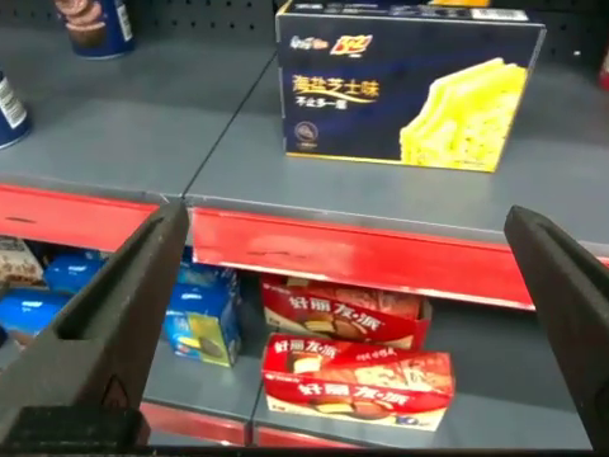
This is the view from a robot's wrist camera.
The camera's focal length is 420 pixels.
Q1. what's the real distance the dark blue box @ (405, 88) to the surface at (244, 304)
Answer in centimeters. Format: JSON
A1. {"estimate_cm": 51.9}

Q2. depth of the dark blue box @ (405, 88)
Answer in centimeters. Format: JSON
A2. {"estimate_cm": 28.9}

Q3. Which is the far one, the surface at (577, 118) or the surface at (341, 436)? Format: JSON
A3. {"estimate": "surface at (341, 436)"}

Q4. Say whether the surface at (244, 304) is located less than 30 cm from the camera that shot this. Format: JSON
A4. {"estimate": false}

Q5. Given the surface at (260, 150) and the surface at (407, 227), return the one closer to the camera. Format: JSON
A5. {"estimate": "surface at (407, 227)"}

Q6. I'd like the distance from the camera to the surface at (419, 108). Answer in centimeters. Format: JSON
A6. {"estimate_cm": 29.6}

